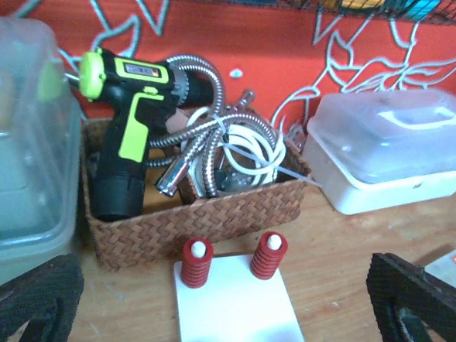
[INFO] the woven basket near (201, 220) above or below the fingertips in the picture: above
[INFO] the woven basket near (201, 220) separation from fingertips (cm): 24
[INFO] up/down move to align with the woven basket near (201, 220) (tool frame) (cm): down: 13
